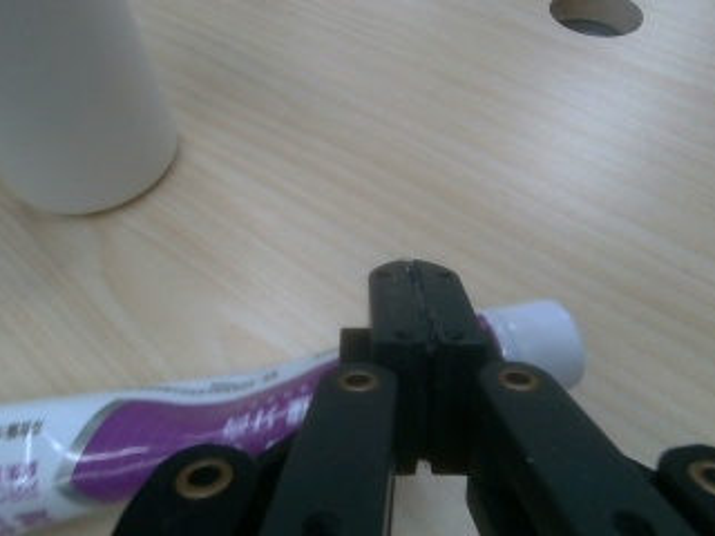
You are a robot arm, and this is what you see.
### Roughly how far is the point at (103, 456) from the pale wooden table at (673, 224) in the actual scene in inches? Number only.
8.2

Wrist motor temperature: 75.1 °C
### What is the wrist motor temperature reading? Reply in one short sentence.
The wrist motor temperature reads 75.1 °C.

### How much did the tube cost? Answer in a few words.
Can't tell from the photo.

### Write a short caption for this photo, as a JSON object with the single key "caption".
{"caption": "A black gripper above a white and purple tube on a wooden surface"}

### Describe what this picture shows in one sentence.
A closed black robot gripper is in front of a white and purple tube with a white cap, on a light wood-grain surface with a plain white rounded object at the upper left and a round hole at the upper right.

